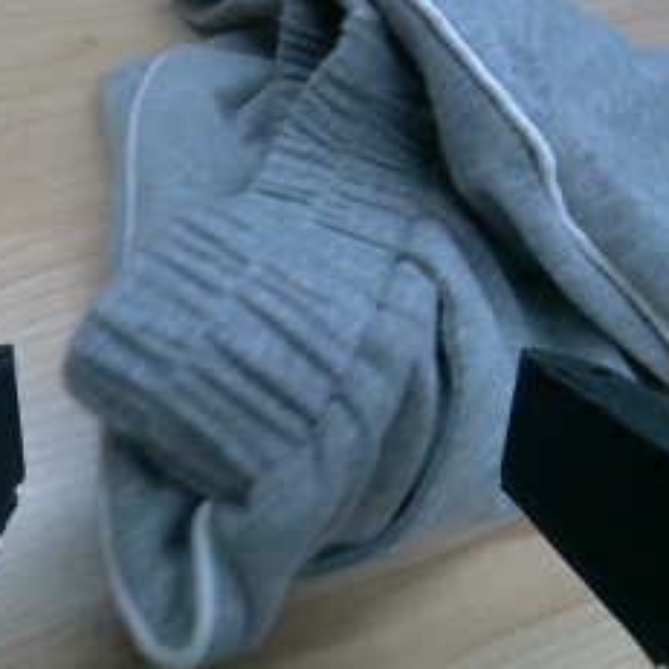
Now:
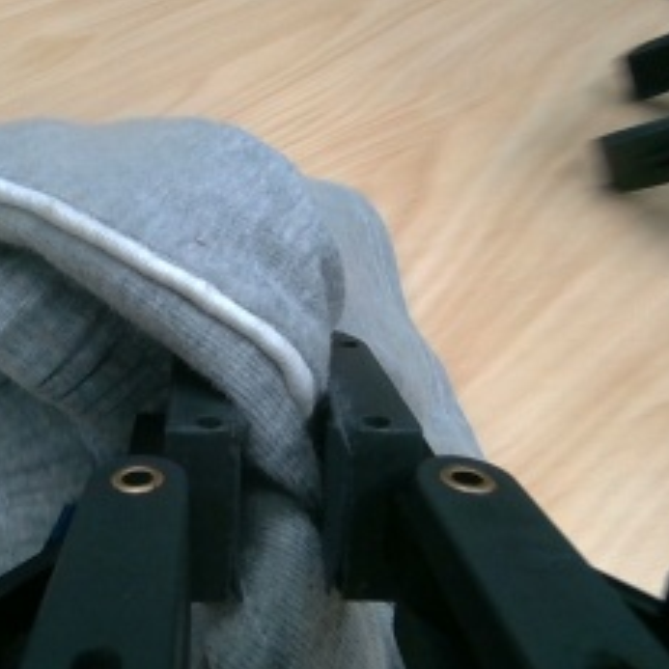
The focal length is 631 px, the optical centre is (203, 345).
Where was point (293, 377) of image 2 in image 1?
moved
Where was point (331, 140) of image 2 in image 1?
out of view
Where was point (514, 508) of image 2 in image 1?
on the gripper
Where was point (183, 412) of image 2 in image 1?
on the gripper
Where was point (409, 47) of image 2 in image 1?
out of view
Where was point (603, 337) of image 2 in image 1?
out of view
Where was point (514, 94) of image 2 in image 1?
out of view
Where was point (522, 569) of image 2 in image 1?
on the gripper
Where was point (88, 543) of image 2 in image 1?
on the gripper
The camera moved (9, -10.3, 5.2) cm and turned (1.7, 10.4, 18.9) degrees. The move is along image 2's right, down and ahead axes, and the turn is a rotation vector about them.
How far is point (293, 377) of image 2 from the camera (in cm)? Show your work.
Match in image 1: it moved, so can't triangulate
Depth by eye ≈ 8.9 cm
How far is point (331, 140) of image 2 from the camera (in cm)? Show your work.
Match in image 1: out of view, so can't triangulate
Depth by eye ≈ 27.1 cm
